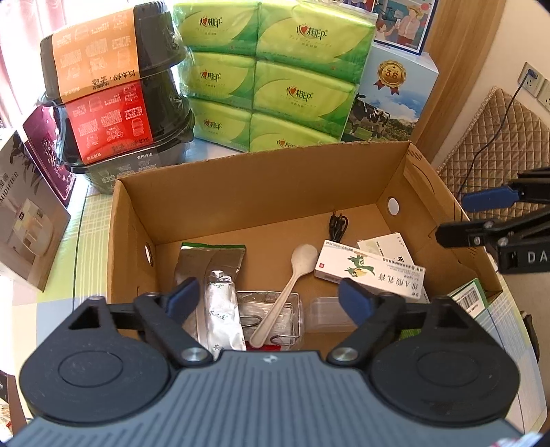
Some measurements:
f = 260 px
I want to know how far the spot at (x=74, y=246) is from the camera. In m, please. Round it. 0.29 m.
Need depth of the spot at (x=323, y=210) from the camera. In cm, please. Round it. 35 cm.
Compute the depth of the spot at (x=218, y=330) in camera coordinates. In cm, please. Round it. 20 cm.
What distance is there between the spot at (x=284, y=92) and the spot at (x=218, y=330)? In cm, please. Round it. 29 cm.
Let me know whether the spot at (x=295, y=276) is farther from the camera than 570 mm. No.
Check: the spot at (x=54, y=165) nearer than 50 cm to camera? Yes.
